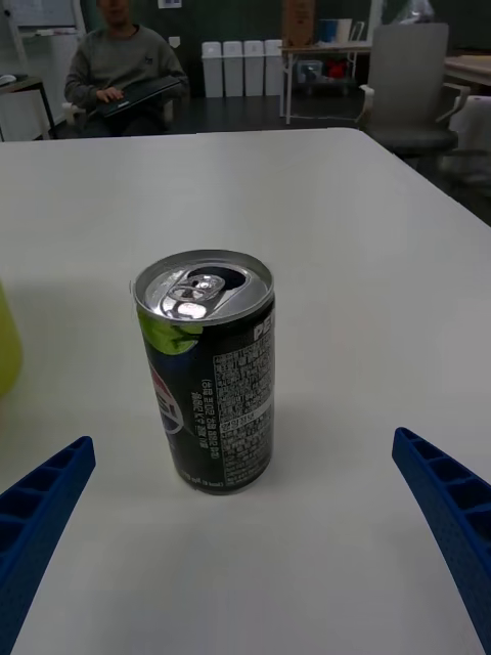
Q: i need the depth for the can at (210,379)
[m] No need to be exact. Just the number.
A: 0.15
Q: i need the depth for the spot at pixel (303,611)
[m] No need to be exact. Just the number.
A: 0.15
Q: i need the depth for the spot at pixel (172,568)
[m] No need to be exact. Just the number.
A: 0.17
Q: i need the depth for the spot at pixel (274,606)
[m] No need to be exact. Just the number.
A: 0.16
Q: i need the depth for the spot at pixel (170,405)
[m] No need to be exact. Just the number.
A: 0.16
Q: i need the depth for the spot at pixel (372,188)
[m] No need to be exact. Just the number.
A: 0.52
